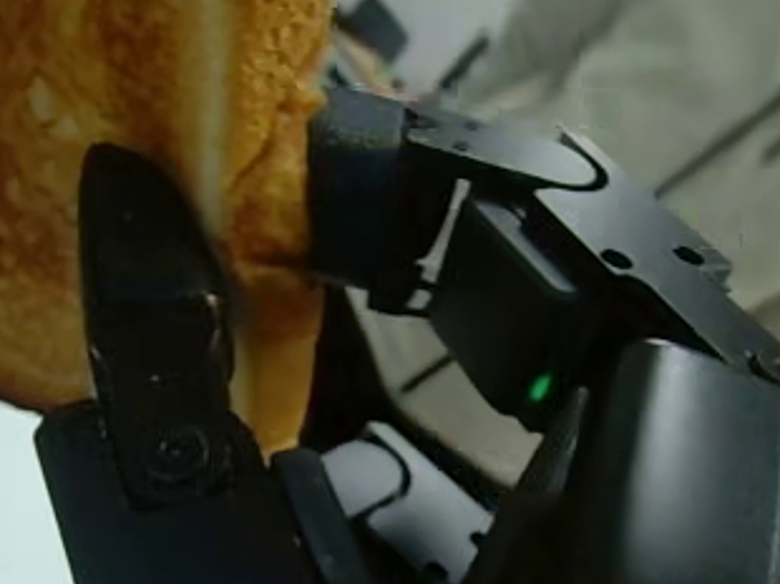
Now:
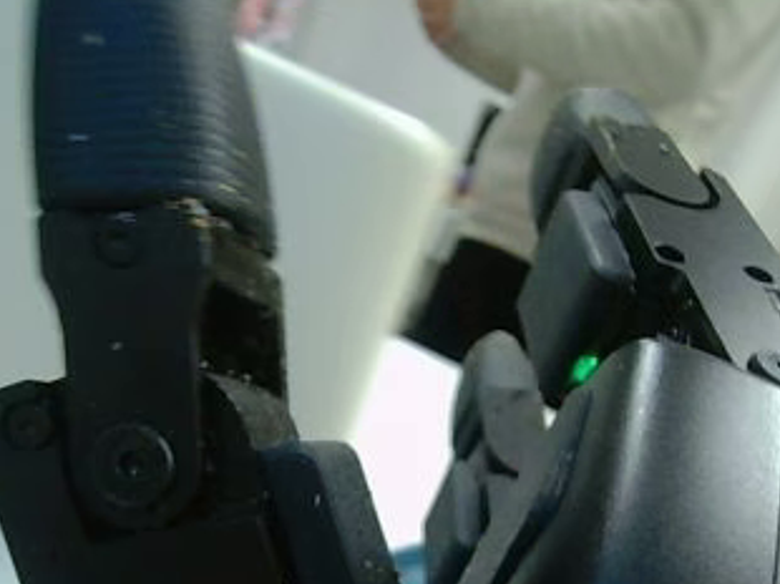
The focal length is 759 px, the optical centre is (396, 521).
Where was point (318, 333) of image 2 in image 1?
out of view
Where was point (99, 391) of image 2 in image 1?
on the gripper
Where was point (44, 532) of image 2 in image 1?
on the gripper
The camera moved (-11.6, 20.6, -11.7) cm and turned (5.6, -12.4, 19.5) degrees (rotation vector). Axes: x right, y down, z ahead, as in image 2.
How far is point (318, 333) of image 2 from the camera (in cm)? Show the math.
In image 1: out of view, so can't triangulate
Estimated depth ≈ 23.7 cm
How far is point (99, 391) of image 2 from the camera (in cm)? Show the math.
In image 1: it moves with the camera, so can't triangulate
Estimated depth ≈ 7.2 cm
